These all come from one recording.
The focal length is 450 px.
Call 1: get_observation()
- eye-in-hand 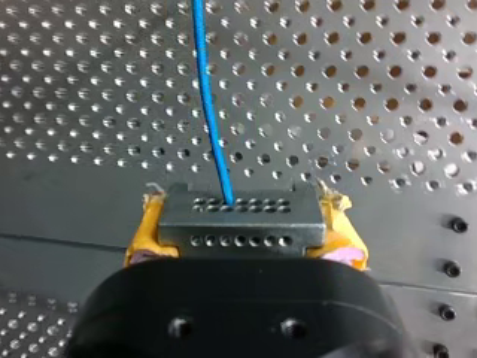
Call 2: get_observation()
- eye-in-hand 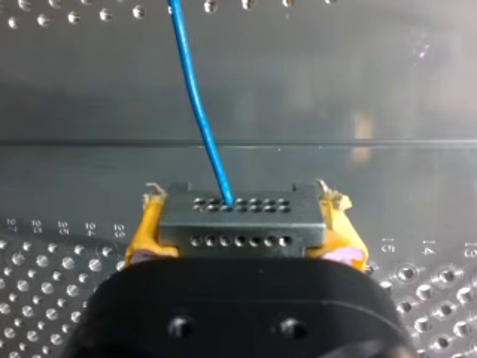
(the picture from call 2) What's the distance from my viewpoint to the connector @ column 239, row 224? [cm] The camera depth at the connector @ column 239, row 224 is 12.0 cm.
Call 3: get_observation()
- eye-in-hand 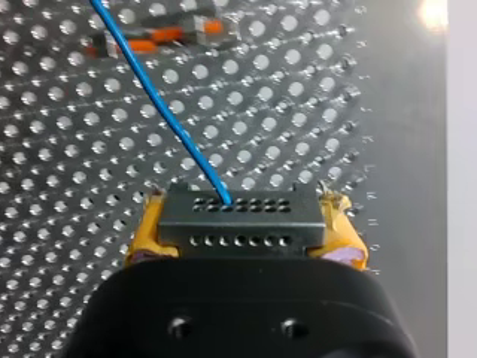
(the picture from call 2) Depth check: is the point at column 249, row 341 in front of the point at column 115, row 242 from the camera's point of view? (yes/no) Yes
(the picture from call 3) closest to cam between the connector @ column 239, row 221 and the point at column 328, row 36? Comparing the connector @ column 239, row 221 and the point at column 328, row 36, the smaller distance from the camera belongs to the connector @ column 239, row 221.
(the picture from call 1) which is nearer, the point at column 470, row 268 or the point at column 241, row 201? The nearer to the camera, of the point at column 470, row 268 and the point at column 241, row 201, is the point at column 241, row 201.
